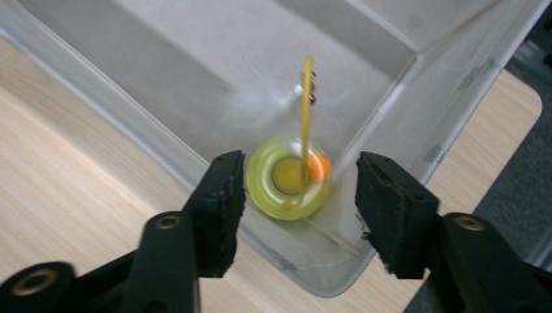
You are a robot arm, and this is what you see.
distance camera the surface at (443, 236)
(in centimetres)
6.7
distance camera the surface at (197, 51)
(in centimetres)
34.9
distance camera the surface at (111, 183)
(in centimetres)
33.9
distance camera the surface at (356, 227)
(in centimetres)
17.7
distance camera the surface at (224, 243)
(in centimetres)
7.8
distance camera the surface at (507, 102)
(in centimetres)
34.2
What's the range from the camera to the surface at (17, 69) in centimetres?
35.4
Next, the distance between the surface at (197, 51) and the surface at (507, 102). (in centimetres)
38.5
